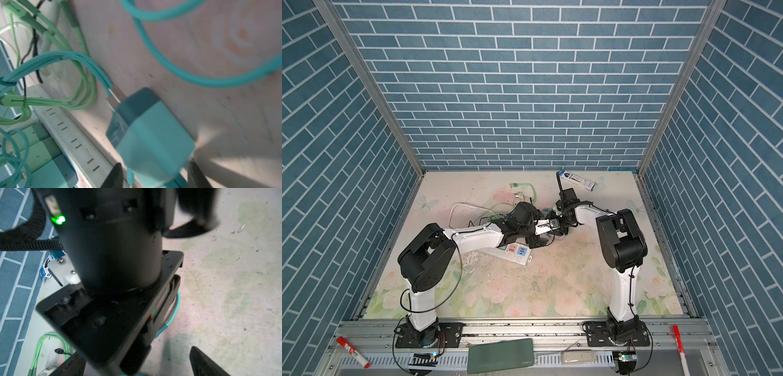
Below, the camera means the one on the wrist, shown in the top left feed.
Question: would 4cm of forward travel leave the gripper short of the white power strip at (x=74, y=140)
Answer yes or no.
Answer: yes

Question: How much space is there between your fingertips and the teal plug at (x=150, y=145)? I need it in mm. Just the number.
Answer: 24

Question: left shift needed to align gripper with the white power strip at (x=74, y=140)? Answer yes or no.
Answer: yes

